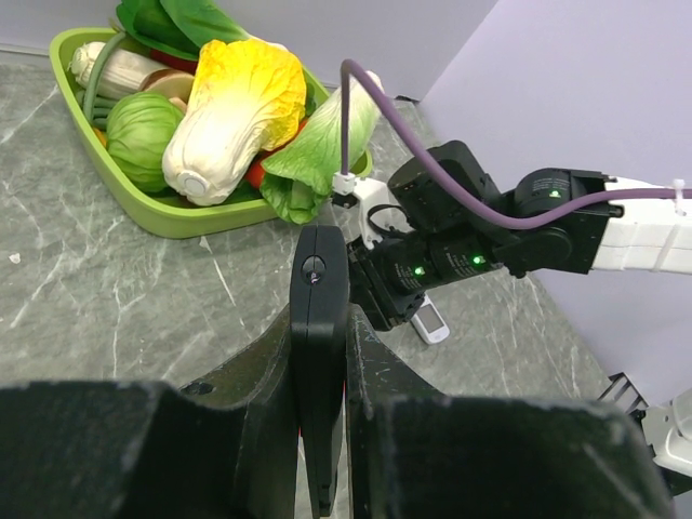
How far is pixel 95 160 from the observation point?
1.416 feet

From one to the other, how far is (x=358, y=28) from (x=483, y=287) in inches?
19.70

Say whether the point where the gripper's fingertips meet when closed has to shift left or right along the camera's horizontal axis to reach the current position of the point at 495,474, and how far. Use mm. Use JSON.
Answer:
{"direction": "right", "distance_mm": 17}

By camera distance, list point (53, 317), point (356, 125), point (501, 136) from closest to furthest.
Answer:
point (53, 317) → point (356, 125) → point (501, 136)

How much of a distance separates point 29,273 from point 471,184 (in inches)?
15.70

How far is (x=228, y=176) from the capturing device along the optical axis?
39.2 cm

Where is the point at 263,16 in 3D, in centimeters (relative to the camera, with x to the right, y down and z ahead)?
(-12.4, -37.3, 63.7)

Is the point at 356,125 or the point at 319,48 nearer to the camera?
the point at 356,125

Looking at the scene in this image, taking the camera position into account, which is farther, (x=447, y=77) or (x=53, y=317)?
(x=447, y=77)

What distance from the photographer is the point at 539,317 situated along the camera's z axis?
2.447 ft

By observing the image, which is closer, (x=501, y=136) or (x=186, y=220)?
(x=186, y=220)

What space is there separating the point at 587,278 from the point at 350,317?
2.647 feet

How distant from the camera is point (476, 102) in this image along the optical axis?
2.935 feet

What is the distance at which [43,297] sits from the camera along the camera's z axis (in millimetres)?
378

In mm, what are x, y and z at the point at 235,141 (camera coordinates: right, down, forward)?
(-103, -114, 398)

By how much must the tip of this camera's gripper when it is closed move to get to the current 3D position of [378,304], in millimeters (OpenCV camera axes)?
(41, 26, 289)

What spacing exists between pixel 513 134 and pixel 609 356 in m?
0.466

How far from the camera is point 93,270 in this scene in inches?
16.24

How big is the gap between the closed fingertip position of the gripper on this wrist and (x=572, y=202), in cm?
24.1

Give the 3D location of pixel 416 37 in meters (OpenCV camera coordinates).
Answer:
(0.140, -0.437, 0.817)

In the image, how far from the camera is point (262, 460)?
0.065 m

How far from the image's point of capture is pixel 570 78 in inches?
29.59

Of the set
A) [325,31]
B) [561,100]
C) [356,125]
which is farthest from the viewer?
[561,100]

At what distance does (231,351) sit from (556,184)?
34.0 cm

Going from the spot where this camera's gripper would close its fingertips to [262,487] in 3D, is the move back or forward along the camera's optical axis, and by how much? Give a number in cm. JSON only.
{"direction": "back", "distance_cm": 8.1}

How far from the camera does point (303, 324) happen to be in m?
0.093

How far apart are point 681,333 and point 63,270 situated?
89.0 centimetres
